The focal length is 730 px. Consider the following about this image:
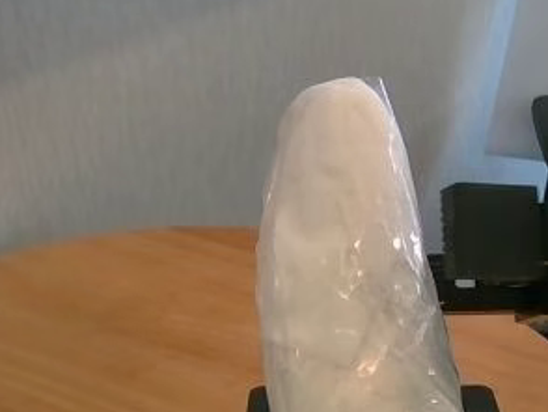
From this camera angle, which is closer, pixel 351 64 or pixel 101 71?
pixel 101 71

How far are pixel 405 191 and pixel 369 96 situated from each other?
2.6 cm

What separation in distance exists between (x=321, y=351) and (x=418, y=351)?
0.065ft

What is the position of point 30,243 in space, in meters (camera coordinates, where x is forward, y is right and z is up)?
(0.613, -0.198, -0.030)

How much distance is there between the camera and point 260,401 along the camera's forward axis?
6.45 inches

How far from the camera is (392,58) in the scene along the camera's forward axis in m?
0.95

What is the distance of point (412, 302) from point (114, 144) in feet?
1.72

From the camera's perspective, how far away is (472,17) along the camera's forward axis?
1.10 meters

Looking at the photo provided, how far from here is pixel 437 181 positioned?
1.22 meters

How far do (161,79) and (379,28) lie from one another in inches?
14.07

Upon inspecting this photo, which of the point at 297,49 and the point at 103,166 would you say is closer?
the point at 103,166

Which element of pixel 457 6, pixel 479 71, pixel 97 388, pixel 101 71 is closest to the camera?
pixel 97 388

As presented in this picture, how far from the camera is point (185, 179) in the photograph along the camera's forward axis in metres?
0.73

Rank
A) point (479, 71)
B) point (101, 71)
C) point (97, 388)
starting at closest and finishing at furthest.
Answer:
1. point (97, 388)
2. point (101, 71)
3. point (479, 71)

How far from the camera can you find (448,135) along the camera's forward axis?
46.64 inches

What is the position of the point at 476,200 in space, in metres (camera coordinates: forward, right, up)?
(0.138, 0.039, 0.001)

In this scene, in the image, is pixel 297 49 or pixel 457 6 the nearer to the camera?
pixel 297 49

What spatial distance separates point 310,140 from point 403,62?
850 millimetres

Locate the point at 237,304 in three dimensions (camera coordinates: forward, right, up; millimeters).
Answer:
(514, -24, -69)

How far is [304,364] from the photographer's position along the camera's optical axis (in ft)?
0.49

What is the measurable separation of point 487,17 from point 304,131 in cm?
105.9

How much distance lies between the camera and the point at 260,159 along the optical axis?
2.661 ft

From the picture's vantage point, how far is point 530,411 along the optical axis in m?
0.42
